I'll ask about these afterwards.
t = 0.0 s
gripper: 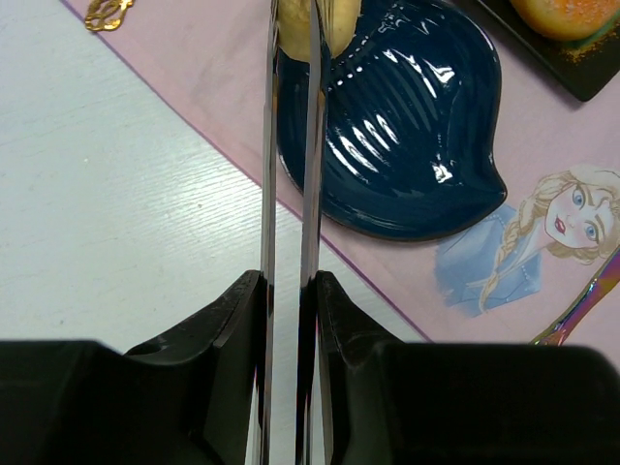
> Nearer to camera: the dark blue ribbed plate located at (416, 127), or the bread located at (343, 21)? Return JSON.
{"estimate": "bread"}
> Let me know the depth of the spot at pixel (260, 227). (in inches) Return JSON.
{"estimate_in": 10.9}
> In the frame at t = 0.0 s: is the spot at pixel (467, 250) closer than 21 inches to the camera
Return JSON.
{"estimate": true}
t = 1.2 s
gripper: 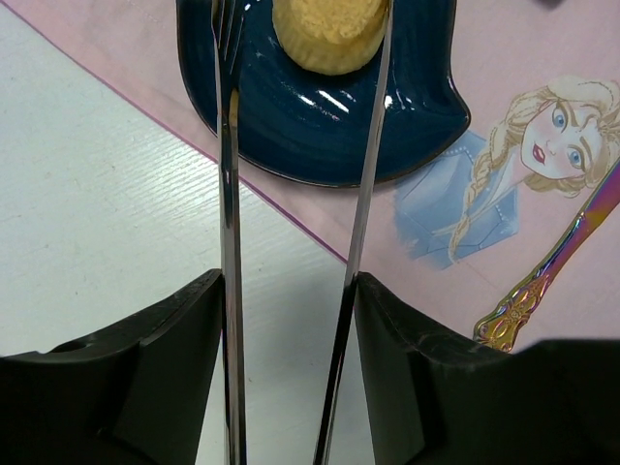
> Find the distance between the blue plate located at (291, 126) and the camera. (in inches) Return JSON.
{"estimate_in": 8.0}
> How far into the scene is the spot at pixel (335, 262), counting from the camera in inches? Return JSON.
{"estimate_in": 9.4}
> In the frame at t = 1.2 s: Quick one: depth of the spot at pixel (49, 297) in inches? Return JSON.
{"estimate_in": 9.4}
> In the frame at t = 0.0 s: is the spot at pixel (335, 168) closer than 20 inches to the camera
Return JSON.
{"estimate": true}
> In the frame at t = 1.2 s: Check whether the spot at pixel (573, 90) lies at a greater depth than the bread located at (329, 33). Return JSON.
{"estimate": true}
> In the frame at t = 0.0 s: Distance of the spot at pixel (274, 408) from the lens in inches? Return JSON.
{"estimate_in": 10.8}
